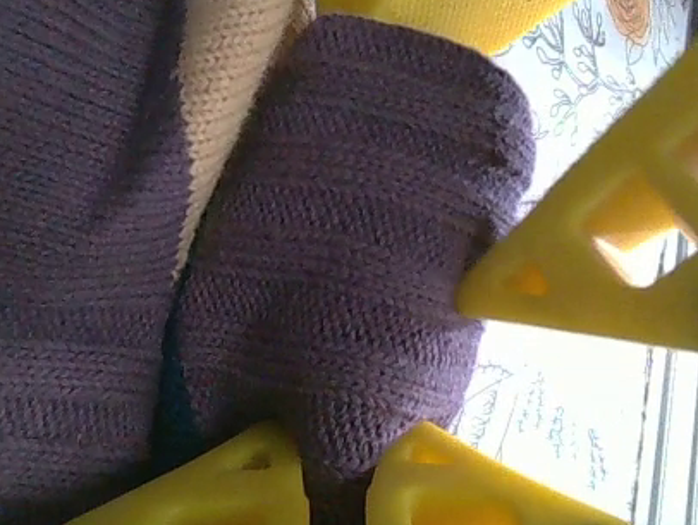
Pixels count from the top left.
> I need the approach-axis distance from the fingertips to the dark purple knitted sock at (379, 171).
0.009 meters.
